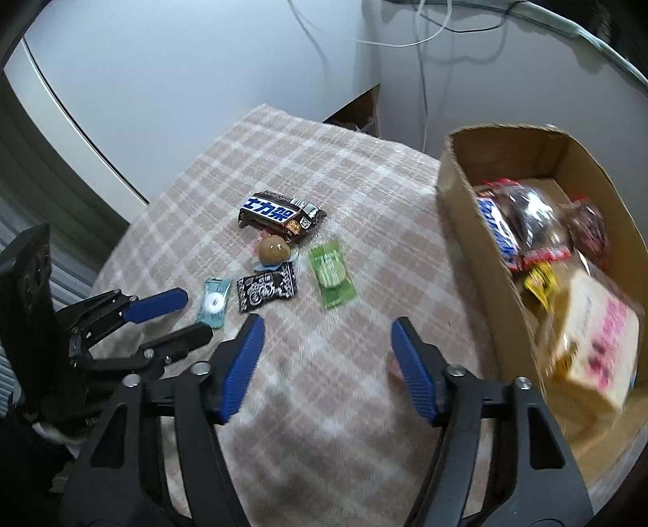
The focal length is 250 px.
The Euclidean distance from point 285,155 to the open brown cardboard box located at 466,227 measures 7.9 inches.
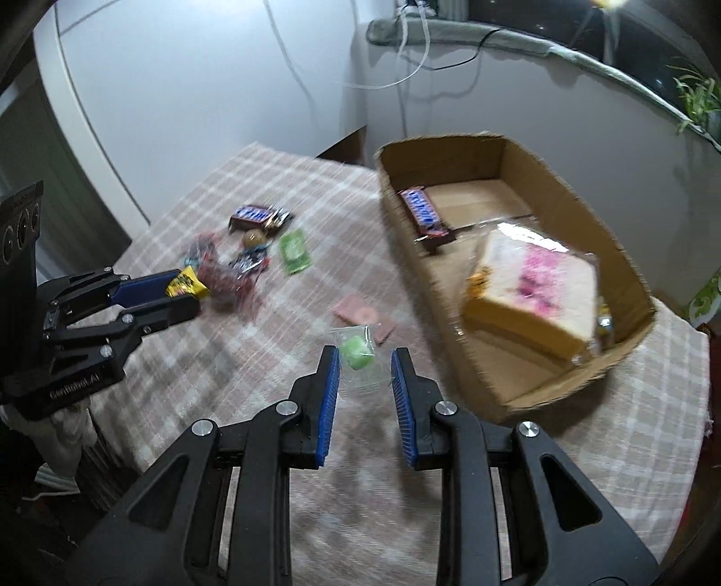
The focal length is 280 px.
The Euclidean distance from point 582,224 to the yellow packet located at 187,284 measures 12.7 inches.
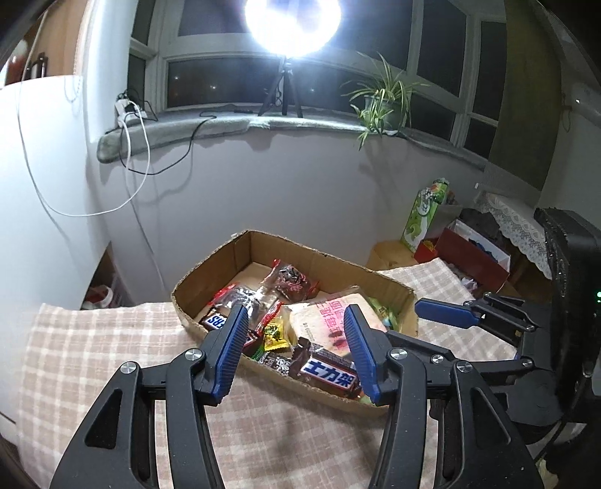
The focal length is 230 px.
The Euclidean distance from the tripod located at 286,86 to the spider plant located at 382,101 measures 11.0 inches.
